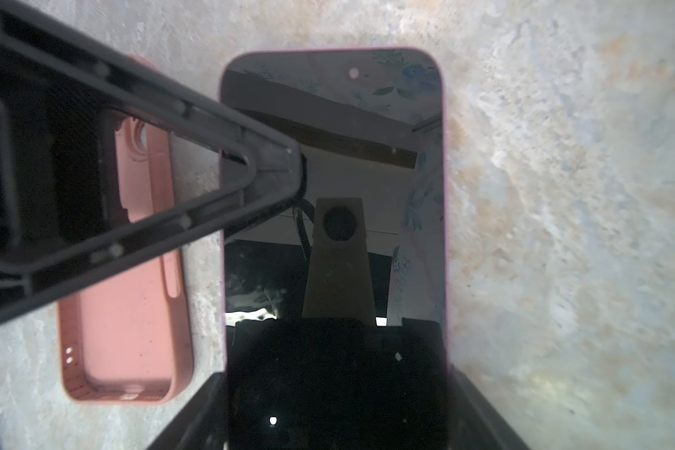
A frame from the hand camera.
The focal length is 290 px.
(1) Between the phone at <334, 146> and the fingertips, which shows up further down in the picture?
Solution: the fingertips
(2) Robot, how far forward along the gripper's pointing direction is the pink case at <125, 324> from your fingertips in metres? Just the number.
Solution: 0.048
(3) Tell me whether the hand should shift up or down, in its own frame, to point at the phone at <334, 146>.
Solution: up
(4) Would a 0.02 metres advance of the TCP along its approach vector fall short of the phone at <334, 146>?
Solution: yes
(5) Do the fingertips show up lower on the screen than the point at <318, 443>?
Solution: no
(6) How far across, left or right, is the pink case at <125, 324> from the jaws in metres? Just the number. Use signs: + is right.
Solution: -0.104
